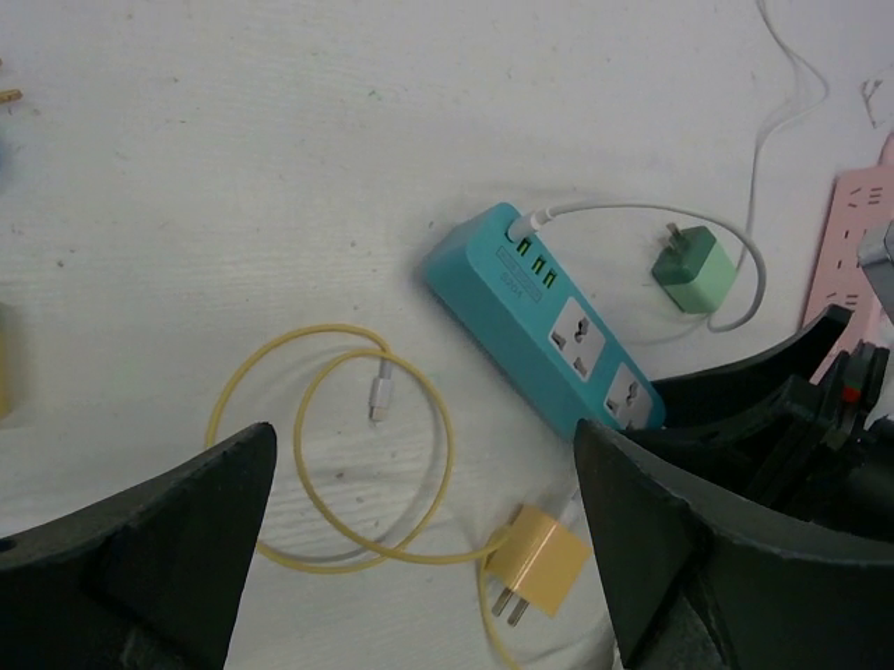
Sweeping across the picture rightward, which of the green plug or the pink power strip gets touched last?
The pink power strip
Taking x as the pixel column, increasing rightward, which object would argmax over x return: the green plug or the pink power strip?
The pink power strip
